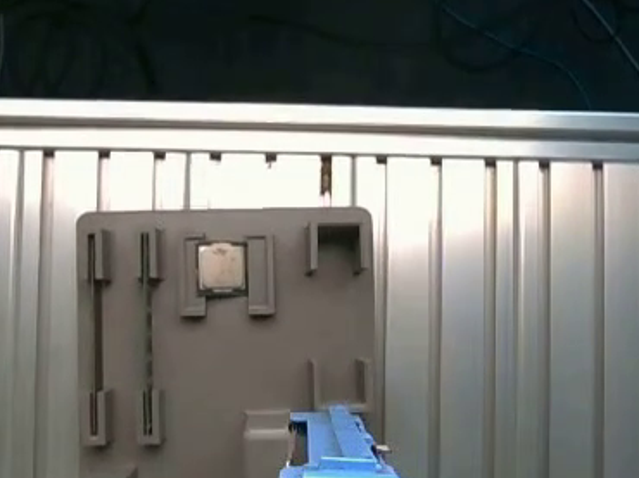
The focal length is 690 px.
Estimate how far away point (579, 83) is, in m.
1.34
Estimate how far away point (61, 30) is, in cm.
132.5
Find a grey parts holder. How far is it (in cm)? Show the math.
Location: (227, 323)
Edges: (80, 368), (372, 365)
Span in pixels = sqrt((372 - 80)**2 + (368 - 365)**2) = 292 px
Real span ~ 20.0 cm
Depth = focal length * real span / span in pixels = 690 * 20.0 / 292 = 47.3 cm
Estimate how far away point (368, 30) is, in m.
1.33
